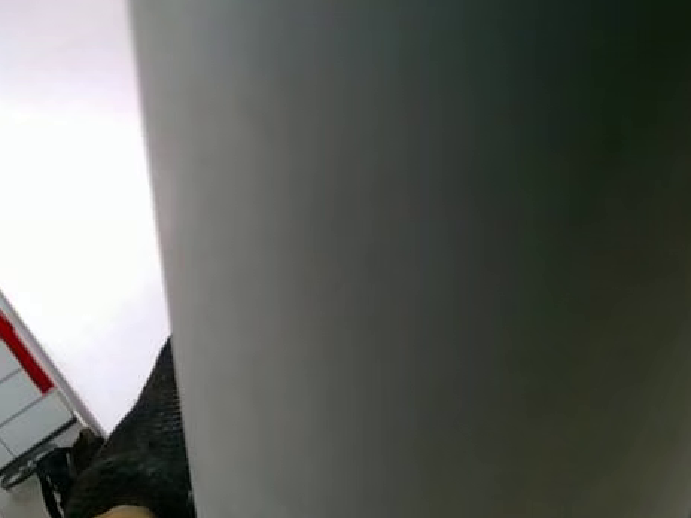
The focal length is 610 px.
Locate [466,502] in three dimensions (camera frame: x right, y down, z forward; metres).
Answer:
(0.011, 0.023, 0.057)

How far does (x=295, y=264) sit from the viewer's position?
0.172 feet

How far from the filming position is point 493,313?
0.051 m

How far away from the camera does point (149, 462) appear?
0.217 feet

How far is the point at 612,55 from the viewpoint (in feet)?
0.148

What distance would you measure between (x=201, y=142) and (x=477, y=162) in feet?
0.079

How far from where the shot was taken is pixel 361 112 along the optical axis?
4.8 centimetres

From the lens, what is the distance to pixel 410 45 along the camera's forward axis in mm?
46

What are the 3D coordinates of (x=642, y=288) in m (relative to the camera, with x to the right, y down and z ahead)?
(0.024, 0.002, 0.051)

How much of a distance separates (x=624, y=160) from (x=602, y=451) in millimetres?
27

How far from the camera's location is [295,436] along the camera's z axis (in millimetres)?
57

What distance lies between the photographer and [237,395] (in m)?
0.059

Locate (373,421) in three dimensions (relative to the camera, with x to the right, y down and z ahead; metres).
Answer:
(0.002, 0.015, 0.054)

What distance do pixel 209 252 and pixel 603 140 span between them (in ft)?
0.114

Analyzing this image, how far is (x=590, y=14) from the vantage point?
4.4cm

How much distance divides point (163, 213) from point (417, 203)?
0.027m
